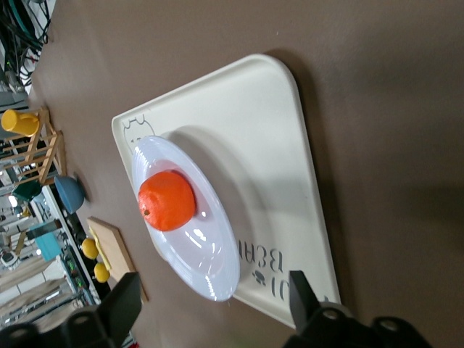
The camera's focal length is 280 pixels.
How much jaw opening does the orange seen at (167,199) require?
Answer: approximately 69 mm
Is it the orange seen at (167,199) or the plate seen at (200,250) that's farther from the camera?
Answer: the plate
